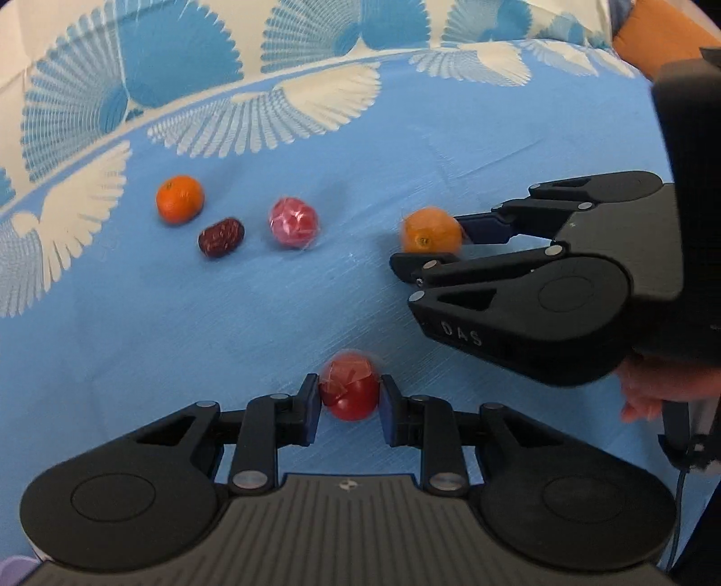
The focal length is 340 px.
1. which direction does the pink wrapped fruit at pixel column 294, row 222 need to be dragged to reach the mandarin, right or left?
Left
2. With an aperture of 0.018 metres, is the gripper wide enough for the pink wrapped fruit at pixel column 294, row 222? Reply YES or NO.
NO
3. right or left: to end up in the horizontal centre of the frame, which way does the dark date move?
Right
